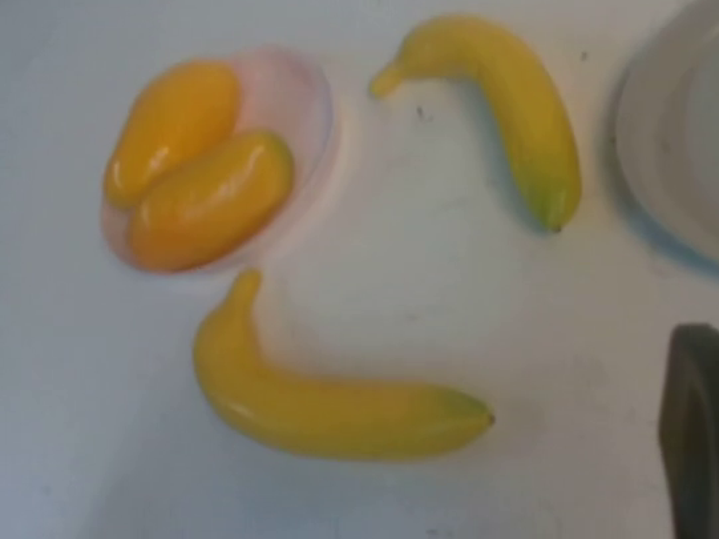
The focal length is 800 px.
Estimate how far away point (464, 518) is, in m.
0.37
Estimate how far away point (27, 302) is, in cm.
58.9
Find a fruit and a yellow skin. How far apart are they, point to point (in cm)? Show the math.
Fruit: pixel (184, 112), depth ≈ 51.4 cm
Yellow skin: pixel (290, 411), depth ≈ 39.2 cm
Offset in the image plane ≈ 18.6 cm
Depth offset = 51.4 - 39.2 = 12.2 cm
Total distance = √(offset in the image plane² + depth offset²) = √(18.6² + 12.2²) = 22.2 cm
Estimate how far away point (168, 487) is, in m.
0.45
